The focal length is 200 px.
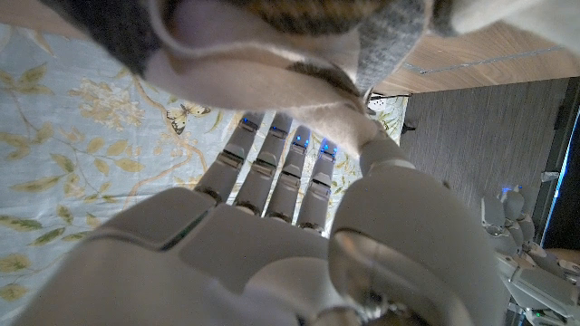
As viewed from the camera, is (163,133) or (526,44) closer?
(526,44)

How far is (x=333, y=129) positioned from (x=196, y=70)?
0.065 meters

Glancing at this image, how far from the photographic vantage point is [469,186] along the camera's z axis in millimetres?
1476

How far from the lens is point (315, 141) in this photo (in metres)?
0.620

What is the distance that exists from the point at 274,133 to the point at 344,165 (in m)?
0.613

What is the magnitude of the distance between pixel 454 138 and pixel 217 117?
177.0 cm

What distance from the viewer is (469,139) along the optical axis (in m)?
1.460

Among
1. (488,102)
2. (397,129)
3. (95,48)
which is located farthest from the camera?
(488,102)

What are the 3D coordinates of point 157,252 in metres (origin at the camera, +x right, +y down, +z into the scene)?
(-0.036, 0.020, 0.054)

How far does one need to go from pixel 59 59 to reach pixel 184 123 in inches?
7.33

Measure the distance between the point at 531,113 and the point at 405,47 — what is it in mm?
1786

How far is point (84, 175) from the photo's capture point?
349mm

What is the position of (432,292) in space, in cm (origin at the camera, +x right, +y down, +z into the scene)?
(2.9, 2.4, 4.2)

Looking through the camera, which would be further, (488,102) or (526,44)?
(488,102)

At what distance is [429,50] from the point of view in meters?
0.297

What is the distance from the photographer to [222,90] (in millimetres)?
76

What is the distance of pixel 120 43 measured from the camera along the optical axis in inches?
2.37

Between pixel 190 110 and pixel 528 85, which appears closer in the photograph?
pixel 190 110

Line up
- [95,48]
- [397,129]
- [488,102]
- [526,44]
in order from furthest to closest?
[488,102], [397,129], [95,48], [526,44]

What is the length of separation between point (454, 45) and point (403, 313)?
0.357 metres

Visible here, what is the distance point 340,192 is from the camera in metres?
0.722

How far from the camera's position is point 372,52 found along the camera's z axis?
0.309 ft

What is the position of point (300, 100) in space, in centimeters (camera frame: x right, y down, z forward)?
(0.3, -3.0, 9.3)
